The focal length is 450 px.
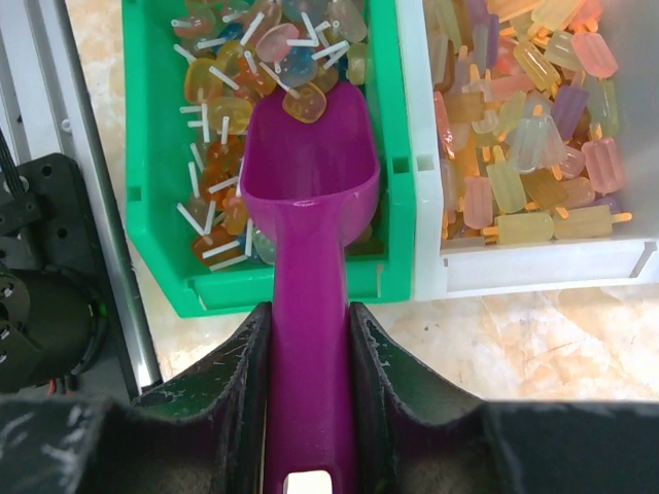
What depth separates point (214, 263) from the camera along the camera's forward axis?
0.745 ft

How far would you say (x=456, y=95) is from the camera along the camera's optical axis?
0.755ft

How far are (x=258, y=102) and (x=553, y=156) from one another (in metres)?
0.152

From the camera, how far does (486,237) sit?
8.96 inches

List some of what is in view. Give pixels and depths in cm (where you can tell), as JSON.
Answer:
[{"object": "green bin", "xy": [230, 290], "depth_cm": 21.8}, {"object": "magenta scoop", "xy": [310, 196]}, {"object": "candies", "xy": [214, 124], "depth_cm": 22.6}, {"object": "white bin", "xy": [549, 266], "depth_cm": 20.6}]

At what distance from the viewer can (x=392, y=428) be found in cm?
6.2

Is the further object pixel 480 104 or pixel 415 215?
pixel 480 104

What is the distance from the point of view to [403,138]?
18.1 cm

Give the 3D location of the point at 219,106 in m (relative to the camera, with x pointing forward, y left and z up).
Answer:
(0.226, 0.056, 0.071)

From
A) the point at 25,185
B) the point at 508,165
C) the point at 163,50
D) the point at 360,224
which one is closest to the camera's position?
the point at 360,224

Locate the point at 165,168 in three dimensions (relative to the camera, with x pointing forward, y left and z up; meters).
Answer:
(0.203, 0.075, 0.036)

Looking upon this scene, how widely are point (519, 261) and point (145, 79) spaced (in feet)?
0.613

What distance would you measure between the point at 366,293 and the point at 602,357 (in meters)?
0.137

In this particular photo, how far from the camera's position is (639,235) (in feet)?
0.683

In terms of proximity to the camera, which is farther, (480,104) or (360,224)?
(480,104)

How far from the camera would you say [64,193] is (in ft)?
0.869

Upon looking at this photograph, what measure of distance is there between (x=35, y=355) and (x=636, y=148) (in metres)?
0.290

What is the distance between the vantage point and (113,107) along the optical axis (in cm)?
27.7
